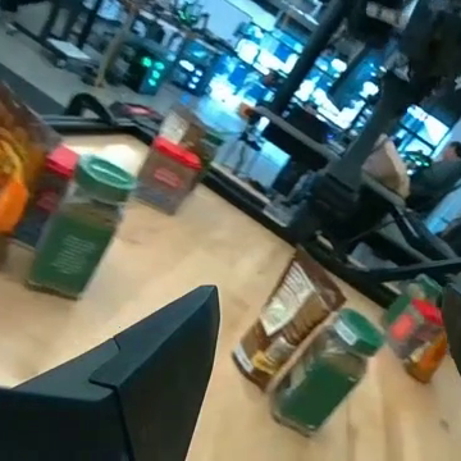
(1) From the wrist camera's view, toward which side should the green-lidded jar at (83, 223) be moved to get in line with the gripper?
Solution: Right
(2) Is the brown sachet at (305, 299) more than 0.1 m from the gripper's fingertips in a straight line? Reply YES or NO.
Solution: YES
(3) If the gripper moves 0.3 m straight forward, do its fingertips undershoot the position level with the green-lidded jar? Reply YES or NO.
Solution: NO
(4) The green-lidded jar stays where it is. Does the brown sachet need to move up or down in the image to get there?
Solution: Up
